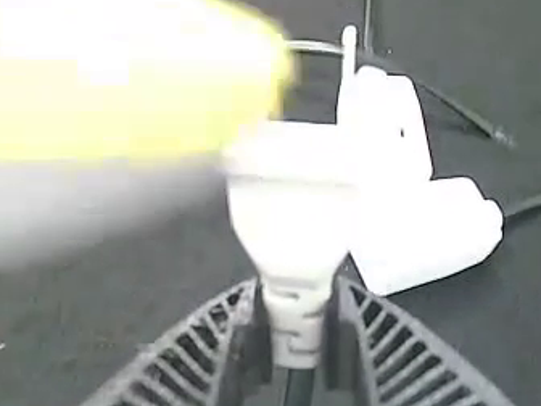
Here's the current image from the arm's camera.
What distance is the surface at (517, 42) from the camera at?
32 cm
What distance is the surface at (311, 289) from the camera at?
12 cm
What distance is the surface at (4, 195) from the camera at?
26 cm
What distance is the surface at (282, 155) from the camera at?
10 cm
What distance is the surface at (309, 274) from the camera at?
12 cm
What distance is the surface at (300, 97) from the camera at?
30 cm
